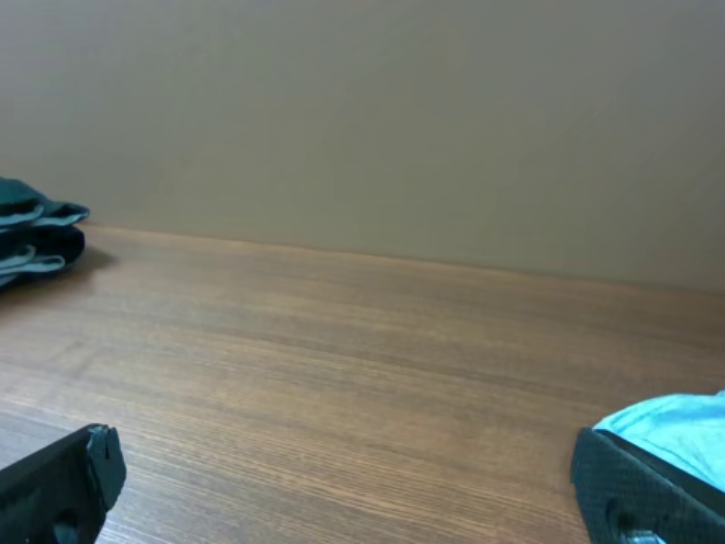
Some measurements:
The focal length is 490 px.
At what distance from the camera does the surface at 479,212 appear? 23.4 in
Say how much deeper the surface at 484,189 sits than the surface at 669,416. 8.8 in
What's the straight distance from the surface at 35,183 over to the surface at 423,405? 29.1 in
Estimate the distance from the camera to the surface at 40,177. 30.1 in
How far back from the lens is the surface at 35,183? 30.4 in
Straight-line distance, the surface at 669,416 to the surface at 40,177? 34.7 in
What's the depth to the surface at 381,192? 24.3 in
